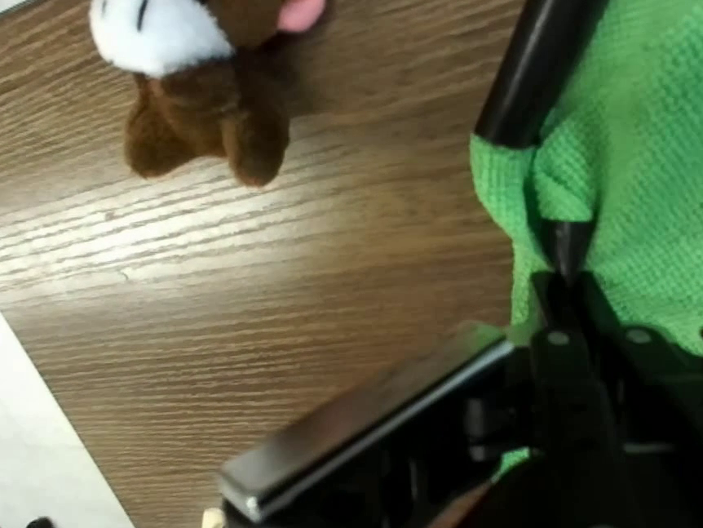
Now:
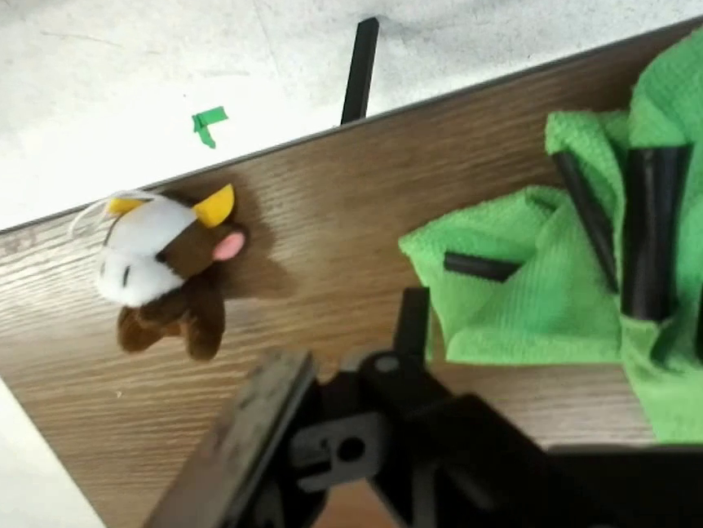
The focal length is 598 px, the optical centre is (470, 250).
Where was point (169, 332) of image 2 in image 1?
[205, 142]
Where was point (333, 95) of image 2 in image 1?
hidden
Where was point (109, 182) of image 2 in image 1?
hidden
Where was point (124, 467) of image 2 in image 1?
[128, 386]
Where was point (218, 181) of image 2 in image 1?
out of view
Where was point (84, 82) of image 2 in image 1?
hidden
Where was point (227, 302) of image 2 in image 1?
[291, 118]
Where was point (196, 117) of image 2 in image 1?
hidden
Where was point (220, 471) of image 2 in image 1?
on the gripper
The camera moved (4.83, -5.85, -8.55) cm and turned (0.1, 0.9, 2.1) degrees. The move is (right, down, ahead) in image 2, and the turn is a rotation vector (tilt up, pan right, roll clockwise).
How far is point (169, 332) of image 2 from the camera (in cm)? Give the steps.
Match in image 1: (205, 142)
Lens distortion: small
With the camera's turn undone = (205, 142) rotated by (-0.1, -0.9, -2.1) degrees = (190, 152)
Parallax in y = 152 − 332 = -180 px
Pixels from centre = 152 − 250 = -98 px
Depth = (focal length × move down − pixels from centre × move ahead) / parallax = (598 × (-5.85) − (-98) × (-8.55)) / (-180) = (-3498.3 − 837.9) / (-180) = -4336.2 / (-180) = 24.1 cm
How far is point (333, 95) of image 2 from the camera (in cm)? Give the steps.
Match in image 1: hidden, so can't triangulate
Depth by eye ≈ 93.6 cm
